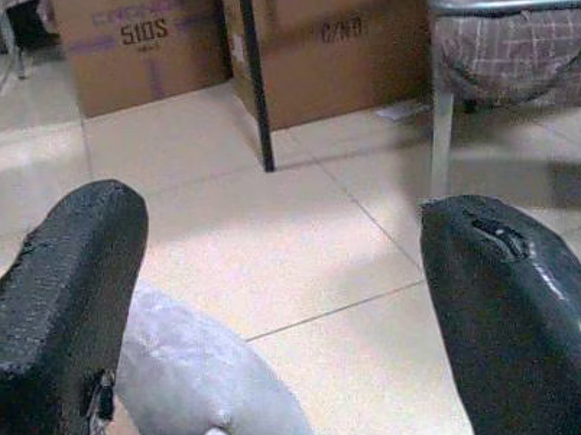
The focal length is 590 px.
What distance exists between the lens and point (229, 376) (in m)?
0.506

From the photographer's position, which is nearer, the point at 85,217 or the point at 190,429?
the point at 85,217

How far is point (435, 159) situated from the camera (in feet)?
3.468

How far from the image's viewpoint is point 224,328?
57.8 cm

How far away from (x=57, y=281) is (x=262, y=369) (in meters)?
0.539

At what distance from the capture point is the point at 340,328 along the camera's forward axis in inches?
39.37

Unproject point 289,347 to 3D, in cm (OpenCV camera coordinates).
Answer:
(-0.2, 20.9, 97.7)

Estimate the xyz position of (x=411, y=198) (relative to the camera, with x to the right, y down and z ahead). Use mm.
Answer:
(255, -42, 1283)

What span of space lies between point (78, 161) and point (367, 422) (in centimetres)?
109.3

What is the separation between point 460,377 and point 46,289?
0.208 feet

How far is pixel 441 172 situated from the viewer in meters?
1.070

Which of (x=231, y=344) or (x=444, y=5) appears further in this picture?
(x=444, y=5)

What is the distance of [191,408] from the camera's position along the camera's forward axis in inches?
18.62

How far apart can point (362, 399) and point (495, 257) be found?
85.1cm

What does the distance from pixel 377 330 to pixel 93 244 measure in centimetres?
94.7

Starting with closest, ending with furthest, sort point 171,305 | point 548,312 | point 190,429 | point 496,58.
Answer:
point 548,312
point 190,429
point 171,305
point 496,58

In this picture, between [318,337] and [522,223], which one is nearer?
[522,223]

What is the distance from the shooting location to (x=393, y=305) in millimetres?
1032

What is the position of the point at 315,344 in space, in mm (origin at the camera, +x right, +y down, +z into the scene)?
(39, 204, 978)

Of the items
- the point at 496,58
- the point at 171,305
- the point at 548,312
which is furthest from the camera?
the point at 496,58

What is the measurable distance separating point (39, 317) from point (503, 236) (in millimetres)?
59

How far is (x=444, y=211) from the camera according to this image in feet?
0.301

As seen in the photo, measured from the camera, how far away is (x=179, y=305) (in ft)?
1.915
